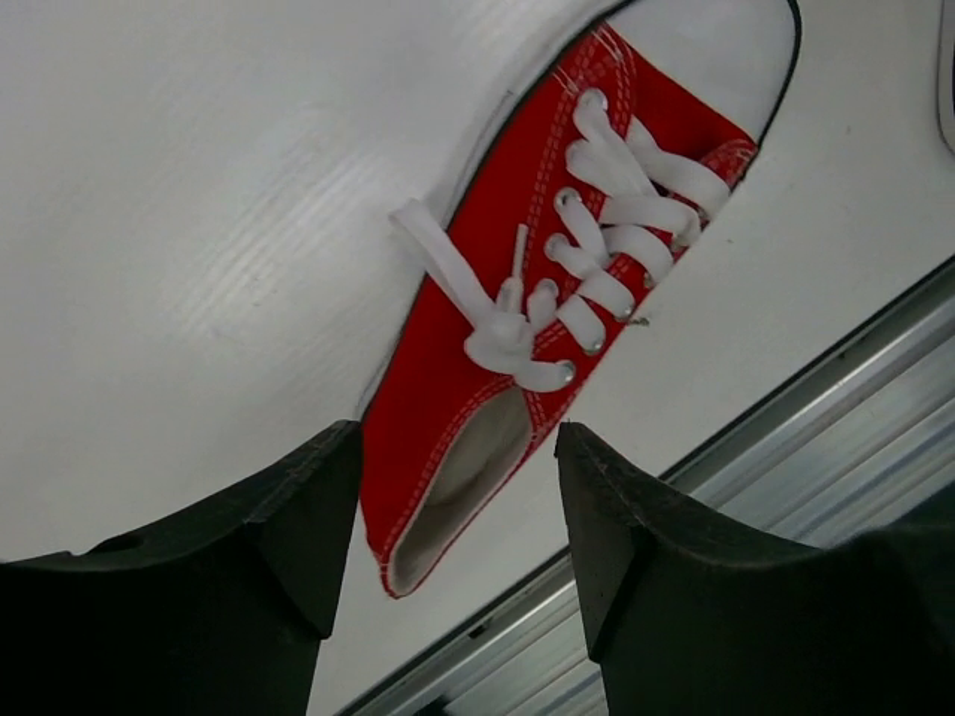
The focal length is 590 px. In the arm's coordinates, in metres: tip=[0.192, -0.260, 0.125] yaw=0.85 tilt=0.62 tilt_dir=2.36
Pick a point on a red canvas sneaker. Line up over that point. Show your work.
Red canvas sneaker: at (605, 175)
Going straight down, the gripper lands at: (457, 361)
Offset right in the picture ≈ 0.048 m
Offset up in the picture ≈ 0.065 m
Picture right, in the arm's axes = (cos(yaw), sin(yaw)) = (cos(0.85), sin(0.85)) = (0.660, 0.751)
Picture up, in the arm's axes = (-sin(yaw), cos(yaw)) = (-0.751, 0.660)
Move = offset right × picture right + offset up × picture up = 0.048 × (0.660, 0.751) + 0.065 × (-0.751, 0.660) = (-0.017, 0.079) m
Goal = tip + move = (0.192, -0.260) + (-0.017, 0.079) = (0.175, -0.181) m
Distance to move = √((-0.017)² + 0.079²) = 0.081 m
Lined up to begin with (within 0.02 m)? 0.081 ≥ 0.02, so no
